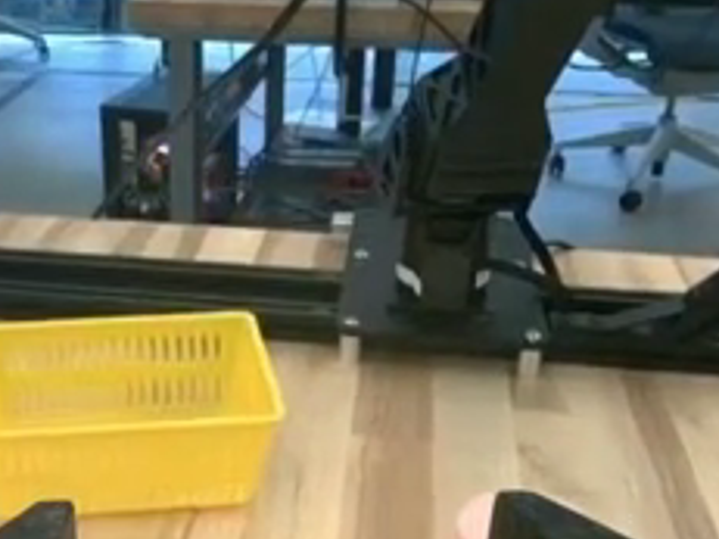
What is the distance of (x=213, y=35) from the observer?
71.41 inches

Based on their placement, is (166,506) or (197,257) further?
(197,257)

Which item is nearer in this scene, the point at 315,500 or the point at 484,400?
the point at 315,500

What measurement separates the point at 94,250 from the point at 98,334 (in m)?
0.229

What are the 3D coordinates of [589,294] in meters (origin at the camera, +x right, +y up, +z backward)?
(0.145, -0.018, -0.681)

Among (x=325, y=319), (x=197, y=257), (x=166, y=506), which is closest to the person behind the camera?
(x=166, y=506)

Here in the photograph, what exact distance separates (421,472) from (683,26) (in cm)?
288.7

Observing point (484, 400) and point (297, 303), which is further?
point (297, 303)

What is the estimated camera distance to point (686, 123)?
3.691 m

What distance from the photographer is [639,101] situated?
3.873 meters

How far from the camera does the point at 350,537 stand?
465mm

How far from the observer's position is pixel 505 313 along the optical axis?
2.081 feet

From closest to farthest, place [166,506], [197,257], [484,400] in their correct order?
[166,506], [484,400], [197,257]

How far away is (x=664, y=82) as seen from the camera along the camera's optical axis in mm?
3207

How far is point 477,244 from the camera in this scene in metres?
0.621

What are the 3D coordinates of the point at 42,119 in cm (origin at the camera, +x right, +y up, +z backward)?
(-127.4, 59.9, -396.6)

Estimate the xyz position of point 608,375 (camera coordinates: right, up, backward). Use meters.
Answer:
(0.145, -0.065, -0.627)

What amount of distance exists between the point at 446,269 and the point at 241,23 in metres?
1.272

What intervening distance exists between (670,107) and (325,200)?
1365mm

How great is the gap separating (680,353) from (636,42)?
2.763 meters

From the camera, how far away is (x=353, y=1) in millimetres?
1782

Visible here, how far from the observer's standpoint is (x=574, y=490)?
1.688 feet

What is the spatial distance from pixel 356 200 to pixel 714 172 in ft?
4.874
